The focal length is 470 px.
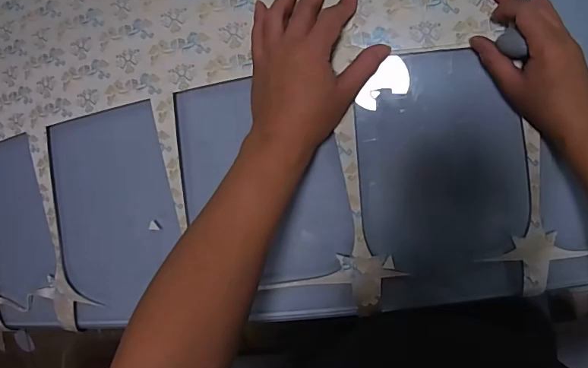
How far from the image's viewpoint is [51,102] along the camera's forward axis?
0.505m

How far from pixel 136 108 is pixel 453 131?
0.332m

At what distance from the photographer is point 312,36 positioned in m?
0.399

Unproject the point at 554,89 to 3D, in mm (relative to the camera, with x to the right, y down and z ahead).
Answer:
(221, -86, 352)

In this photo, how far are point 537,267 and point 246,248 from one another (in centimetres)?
29.4

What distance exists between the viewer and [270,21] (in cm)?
41.8

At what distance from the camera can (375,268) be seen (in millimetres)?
460

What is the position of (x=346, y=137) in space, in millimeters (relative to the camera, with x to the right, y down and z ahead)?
(51, -45, 452)

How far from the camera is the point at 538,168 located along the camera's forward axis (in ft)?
1.376

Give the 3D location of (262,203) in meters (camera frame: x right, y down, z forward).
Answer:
(-0.025, 0.016, 0.372)

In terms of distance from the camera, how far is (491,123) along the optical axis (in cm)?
44.0

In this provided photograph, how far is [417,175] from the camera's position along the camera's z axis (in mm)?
441

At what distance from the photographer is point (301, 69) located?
396 millimetres

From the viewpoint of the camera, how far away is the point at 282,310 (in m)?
0.493
